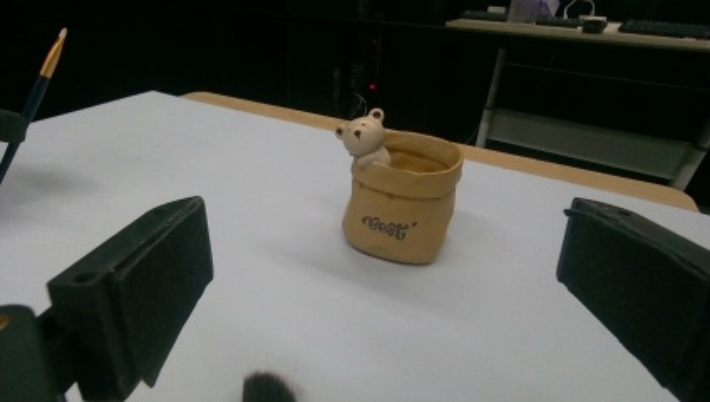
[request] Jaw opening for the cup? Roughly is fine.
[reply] About 72 mm.
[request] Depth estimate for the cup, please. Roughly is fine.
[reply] About 239 mm.
